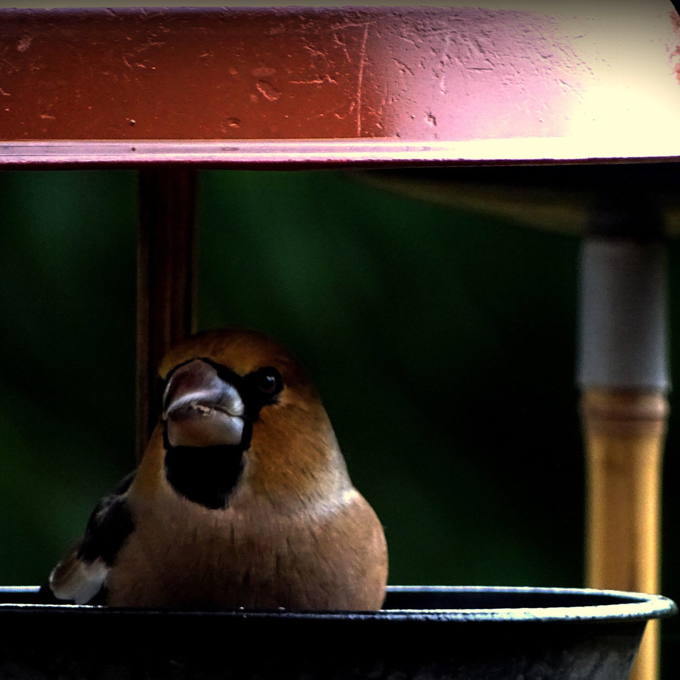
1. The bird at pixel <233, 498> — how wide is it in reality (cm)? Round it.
7
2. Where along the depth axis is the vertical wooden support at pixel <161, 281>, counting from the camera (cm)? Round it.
51
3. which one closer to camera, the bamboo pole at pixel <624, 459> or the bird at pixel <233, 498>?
bird
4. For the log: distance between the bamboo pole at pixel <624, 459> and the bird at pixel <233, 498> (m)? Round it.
0.14
